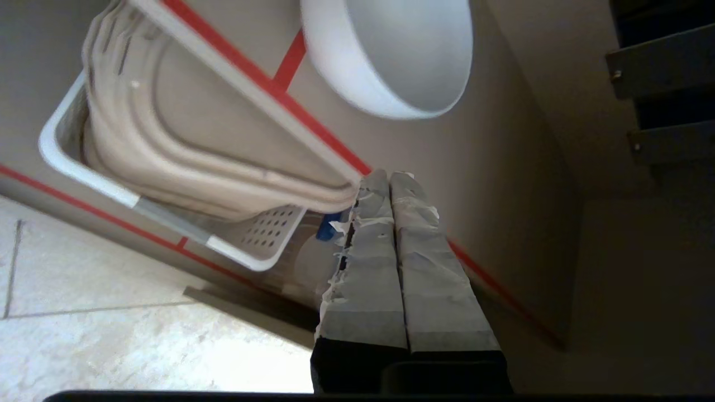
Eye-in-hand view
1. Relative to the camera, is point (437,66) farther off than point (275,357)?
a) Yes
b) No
b
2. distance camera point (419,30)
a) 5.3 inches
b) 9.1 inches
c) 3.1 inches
b
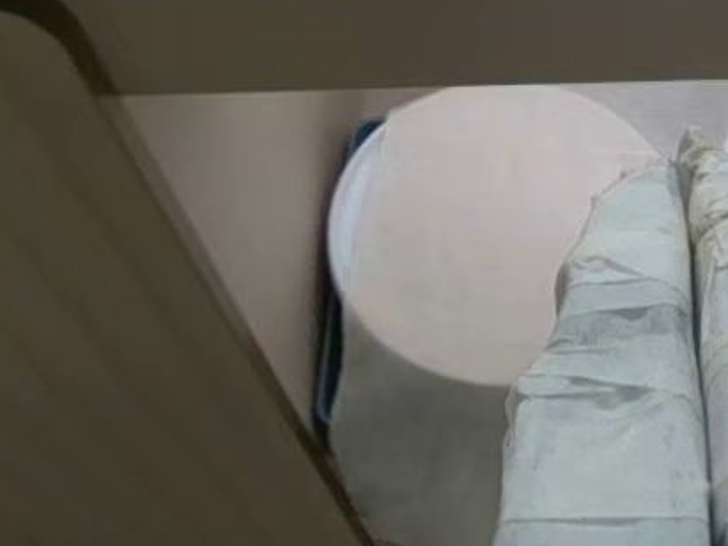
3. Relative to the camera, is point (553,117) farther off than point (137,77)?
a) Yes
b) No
a
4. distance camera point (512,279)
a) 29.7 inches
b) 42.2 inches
a
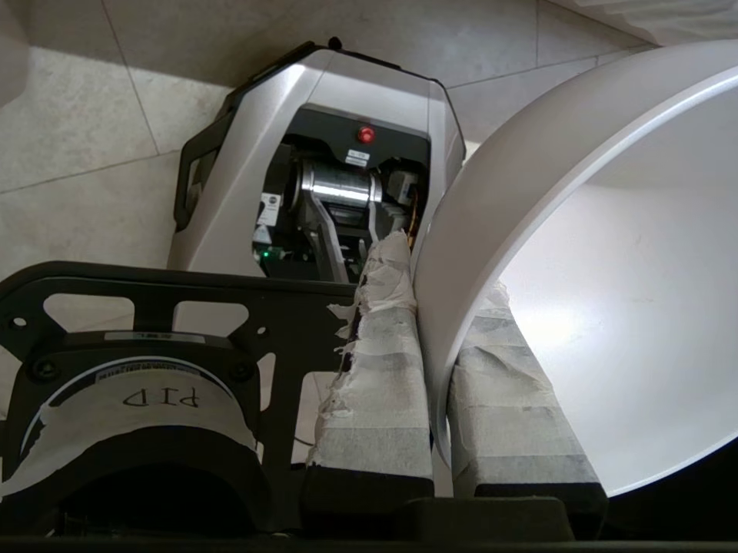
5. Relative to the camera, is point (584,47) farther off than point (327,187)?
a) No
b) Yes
b
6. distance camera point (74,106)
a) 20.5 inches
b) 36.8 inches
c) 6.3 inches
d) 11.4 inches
b
